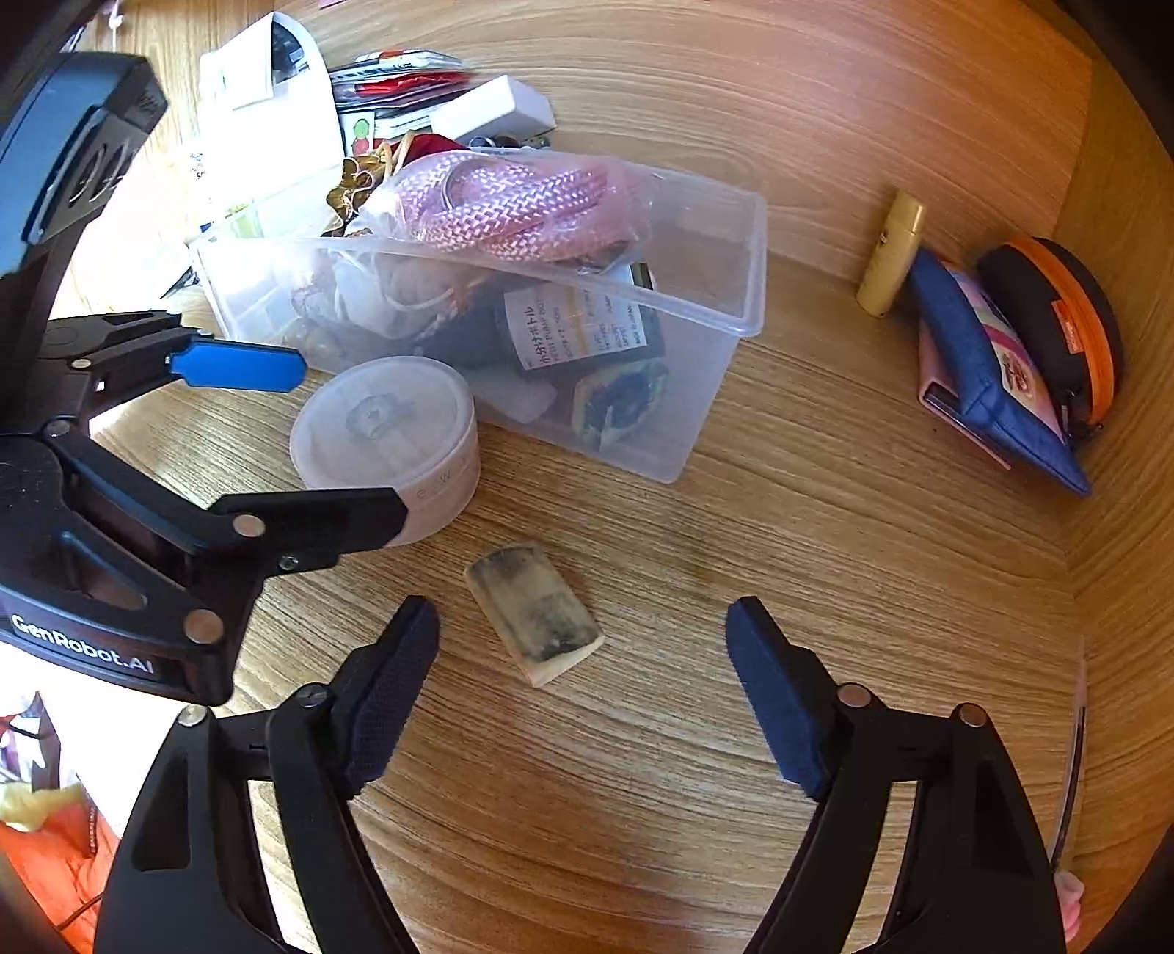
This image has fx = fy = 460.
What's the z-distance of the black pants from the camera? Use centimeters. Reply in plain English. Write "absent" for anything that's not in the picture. absent
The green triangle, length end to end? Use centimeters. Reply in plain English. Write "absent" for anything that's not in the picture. absent
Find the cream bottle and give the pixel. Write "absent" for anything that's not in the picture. [888, 253]
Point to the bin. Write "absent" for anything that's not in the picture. [704, 309]
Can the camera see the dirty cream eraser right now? Yes.
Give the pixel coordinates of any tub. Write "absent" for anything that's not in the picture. [388, 439]
